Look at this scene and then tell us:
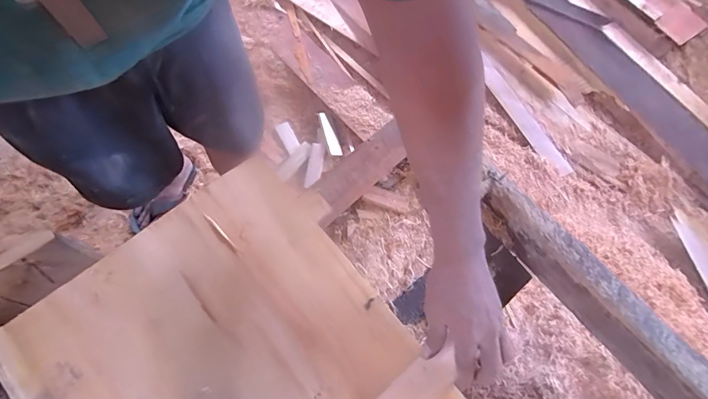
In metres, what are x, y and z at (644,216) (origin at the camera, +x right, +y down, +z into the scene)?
(0.803, 0.046, 1.038)

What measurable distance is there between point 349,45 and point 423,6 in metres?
1.095

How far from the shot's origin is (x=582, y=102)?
3.795 feet

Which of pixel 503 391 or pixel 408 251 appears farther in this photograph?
pixel 503 391

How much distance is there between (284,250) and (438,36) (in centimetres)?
31.2

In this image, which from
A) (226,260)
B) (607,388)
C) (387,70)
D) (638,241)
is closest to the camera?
(387,70)

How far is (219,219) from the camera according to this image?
486 millimetres

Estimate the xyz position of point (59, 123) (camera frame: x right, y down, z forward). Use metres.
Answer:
(-0.400, -0.103, 0.509)

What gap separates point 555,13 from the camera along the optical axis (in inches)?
48.44

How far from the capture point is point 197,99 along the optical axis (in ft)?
1.994

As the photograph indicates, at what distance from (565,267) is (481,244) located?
0.871 feet

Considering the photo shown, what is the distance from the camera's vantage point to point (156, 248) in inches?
18.36

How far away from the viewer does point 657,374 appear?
0.548m

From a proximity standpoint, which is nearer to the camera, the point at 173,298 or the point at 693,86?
the point at 173,298

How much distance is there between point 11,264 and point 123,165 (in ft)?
0.697

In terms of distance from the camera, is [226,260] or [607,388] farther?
[607,388]

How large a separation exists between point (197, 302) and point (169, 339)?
0.049 m

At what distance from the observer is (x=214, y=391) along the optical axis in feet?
1.383

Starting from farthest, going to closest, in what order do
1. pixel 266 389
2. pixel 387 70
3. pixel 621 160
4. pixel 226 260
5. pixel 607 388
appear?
pixel 621 160
pixel 607 388
pixel 226 260
pixel 266 389
pixel 387 70

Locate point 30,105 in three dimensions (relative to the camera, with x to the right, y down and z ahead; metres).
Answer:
(-0.409, -0.119, 0.475)

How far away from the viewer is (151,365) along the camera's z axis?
42.4 centimetres

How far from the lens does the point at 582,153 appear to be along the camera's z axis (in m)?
1.103

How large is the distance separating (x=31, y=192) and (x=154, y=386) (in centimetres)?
94.6
